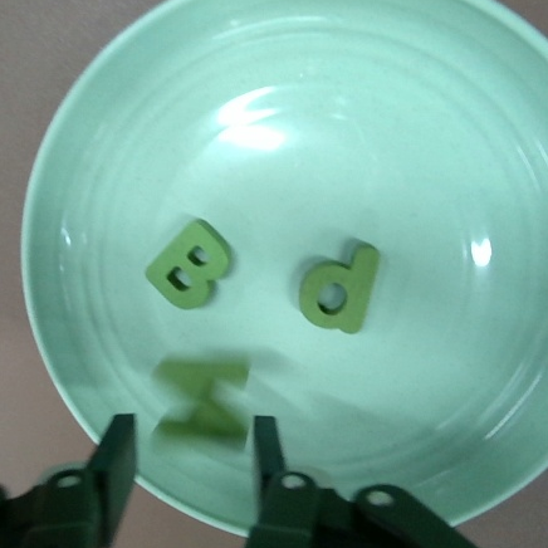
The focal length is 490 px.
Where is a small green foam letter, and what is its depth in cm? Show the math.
Location: (195, 260)
Edges: (164, 296), (222, 238)
Size in the image = sqrt((222 - 164)**2 + (296 - 238)**2) = 82 px
True size ~ 3.2 cm
Distance = focal length * true size / size in the image = 490 * 3.2 / 82 = 19.1 cm
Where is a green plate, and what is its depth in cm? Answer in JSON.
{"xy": [339, 116], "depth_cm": 16.6}
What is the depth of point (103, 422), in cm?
19.5
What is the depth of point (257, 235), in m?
0.18
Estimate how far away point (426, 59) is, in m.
0.15
